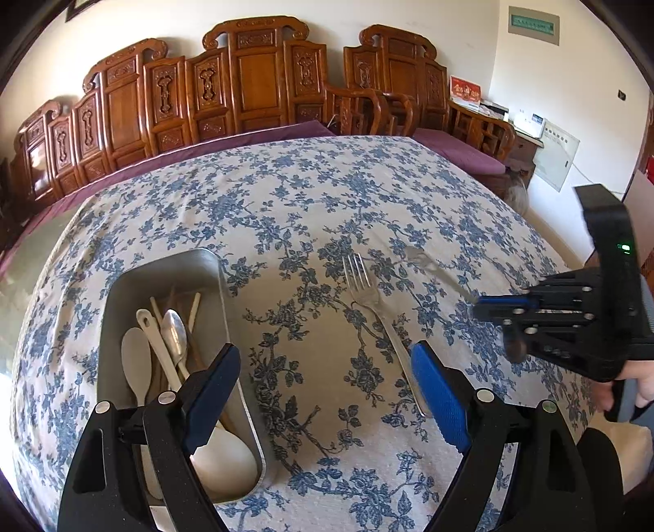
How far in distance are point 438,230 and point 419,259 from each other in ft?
0.27

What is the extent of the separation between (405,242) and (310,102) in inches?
44.04

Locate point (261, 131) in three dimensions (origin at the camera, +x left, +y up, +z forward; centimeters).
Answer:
(30.0, 67.6, 99.5)

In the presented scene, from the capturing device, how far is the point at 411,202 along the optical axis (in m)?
0.39

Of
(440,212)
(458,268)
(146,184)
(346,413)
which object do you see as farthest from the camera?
(146,184)

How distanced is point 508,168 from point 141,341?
70.43 inches

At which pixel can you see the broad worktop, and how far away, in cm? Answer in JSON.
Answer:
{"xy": [368, 197], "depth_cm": 38.4}

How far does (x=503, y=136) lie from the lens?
3.009ft

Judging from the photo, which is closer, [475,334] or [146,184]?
[475,334]

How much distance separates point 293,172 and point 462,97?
62.14 inches

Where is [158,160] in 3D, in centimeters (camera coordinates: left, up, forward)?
(75.2, 52.6, 84.8)

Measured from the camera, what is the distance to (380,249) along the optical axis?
30.4 centimetres

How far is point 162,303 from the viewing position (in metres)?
0.23

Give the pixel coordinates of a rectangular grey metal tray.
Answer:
(219, 293)

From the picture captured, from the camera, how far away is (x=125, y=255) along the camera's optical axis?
0.28 meters

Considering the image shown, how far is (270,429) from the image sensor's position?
164 mm

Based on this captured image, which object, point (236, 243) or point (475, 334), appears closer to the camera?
point (475, 334)

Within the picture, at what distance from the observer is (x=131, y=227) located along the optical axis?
1.073ft

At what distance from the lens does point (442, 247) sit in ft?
1.03
